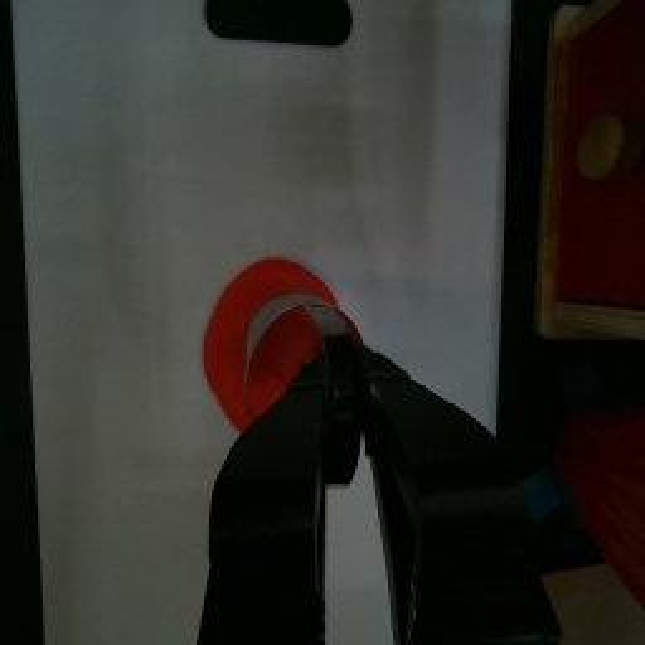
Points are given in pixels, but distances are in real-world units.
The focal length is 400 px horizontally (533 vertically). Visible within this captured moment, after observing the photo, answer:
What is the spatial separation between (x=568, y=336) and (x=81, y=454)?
29.7 centimetres

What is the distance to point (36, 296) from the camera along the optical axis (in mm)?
216

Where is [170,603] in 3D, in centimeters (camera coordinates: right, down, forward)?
(-9.3, 12.8, 23.8)

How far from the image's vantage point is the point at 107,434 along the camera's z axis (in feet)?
0.743

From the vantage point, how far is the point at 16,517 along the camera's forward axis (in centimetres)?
22.3

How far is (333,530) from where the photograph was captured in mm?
248

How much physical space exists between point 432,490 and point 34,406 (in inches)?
9.28

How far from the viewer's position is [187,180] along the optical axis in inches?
8.72

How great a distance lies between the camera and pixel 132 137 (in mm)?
216

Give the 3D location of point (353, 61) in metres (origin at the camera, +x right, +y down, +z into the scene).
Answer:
(0.018, -0.113, 0.228)

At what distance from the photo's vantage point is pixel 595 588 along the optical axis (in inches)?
10.64

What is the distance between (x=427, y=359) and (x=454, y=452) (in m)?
0.173

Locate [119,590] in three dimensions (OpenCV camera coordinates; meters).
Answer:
(-0.121, 0.121, 0.234)

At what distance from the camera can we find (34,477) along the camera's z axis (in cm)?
22.3

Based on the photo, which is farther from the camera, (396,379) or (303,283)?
(303,283)

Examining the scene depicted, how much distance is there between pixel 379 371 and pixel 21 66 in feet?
0.743

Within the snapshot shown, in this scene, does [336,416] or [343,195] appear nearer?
[336,416]

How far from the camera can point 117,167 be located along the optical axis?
0.710ft

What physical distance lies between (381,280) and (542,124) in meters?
0.126

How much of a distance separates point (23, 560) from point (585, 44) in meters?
0.396

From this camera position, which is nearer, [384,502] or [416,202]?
[384,502]
